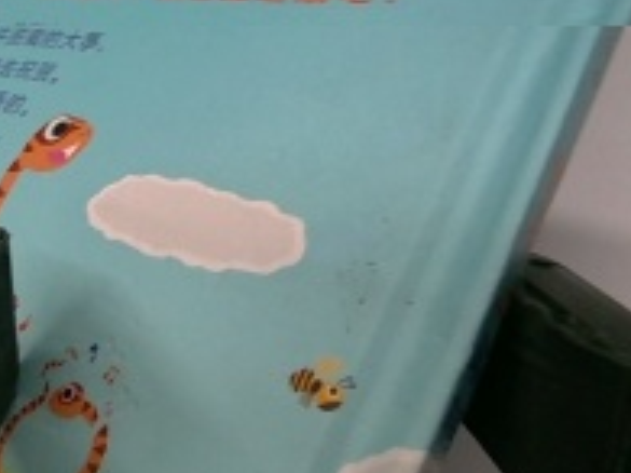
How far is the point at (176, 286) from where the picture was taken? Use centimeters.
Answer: I'd say 9.2 centimeters.
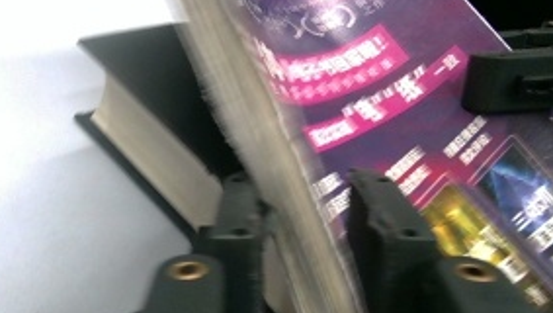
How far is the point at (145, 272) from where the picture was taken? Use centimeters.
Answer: I'd say 13.4 centimeters.
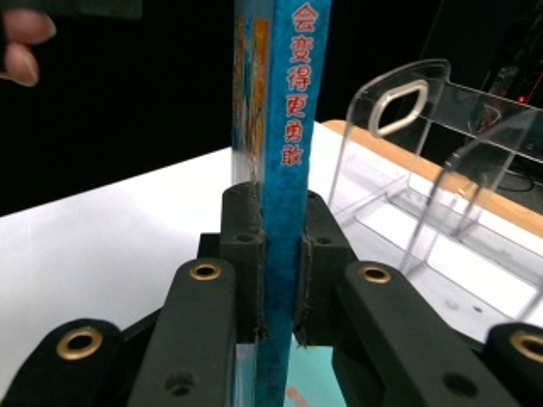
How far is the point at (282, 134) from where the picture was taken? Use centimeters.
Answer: I'd say 7.2 centimeters.
